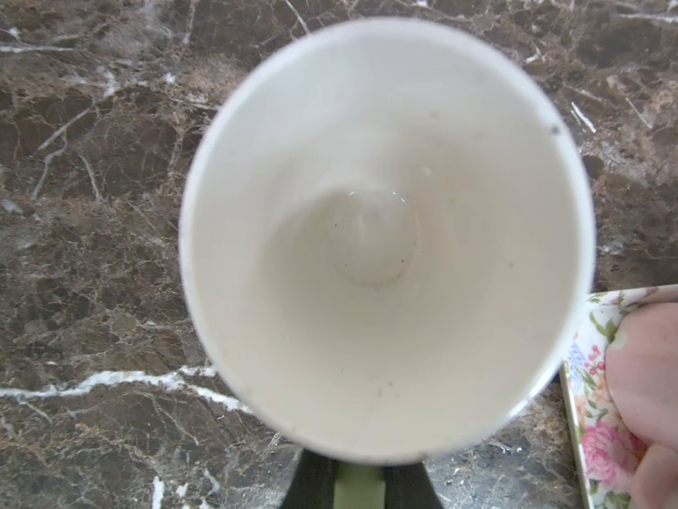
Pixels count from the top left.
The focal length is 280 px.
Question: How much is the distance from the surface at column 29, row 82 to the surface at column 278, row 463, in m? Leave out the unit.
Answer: 0.307

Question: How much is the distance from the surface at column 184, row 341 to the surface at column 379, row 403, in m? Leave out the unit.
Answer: 0.161

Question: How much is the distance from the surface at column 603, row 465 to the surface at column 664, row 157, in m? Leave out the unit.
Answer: 0.200

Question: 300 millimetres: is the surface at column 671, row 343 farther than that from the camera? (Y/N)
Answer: N

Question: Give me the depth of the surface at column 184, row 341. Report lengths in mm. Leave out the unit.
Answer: 187

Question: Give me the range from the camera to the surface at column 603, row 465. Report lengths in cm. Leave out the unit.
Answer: 15.7

